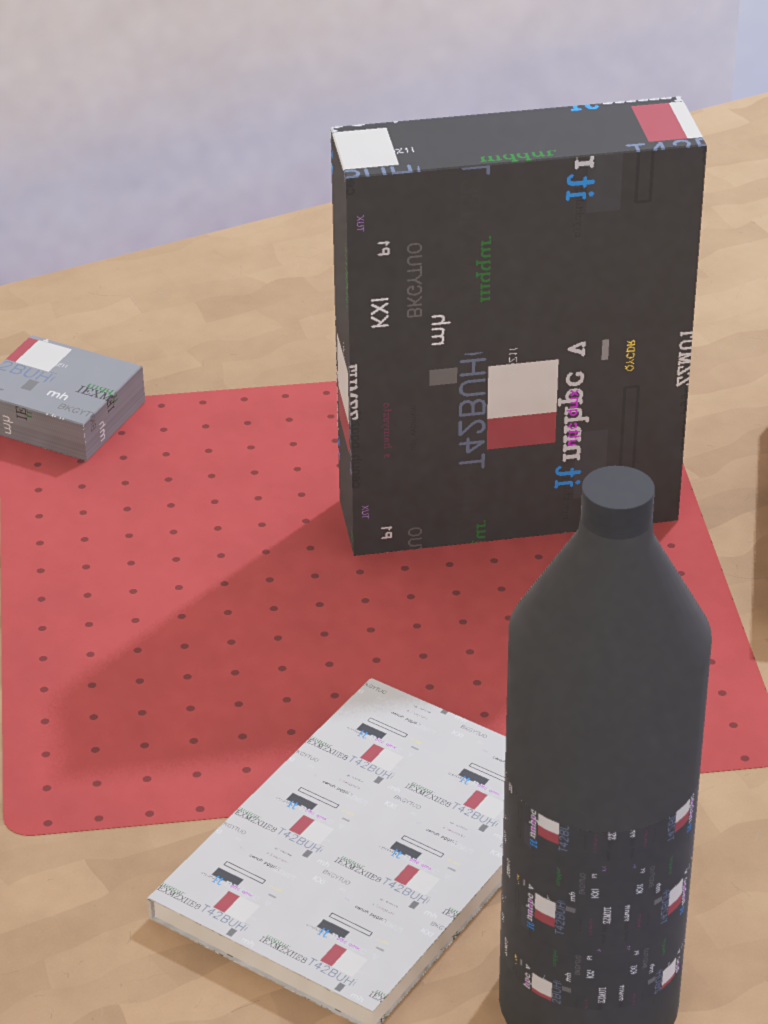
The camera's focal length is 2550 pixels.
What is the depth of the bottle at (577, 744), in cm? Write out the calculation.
Real size ≈ 8.6 cm
Edge pixels: (505, 743), (701, 748)
Apparent size = √((701 − 505)² + (748 − 743)²) = 196 px
Depth = focal length × real size ÷ apparent size = 2550 × 8.6 ÷ 196 = 111.9 cm
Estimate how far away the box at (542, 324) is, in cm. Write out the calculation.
Real size ≈ 20.5 cm
Edge pixels: (335, 330), (693, 321)
Apparent size = √((693 − 335)² + (330 − 321)²) = 358 px
Depth = focal length × real size ÷ apparent size = 2550 × 20.5 ÷ 358 = 146.0 cm
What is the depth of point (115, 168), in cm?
189.4
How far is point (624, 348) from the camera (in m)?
1.46
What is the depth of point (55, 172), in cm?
187.3
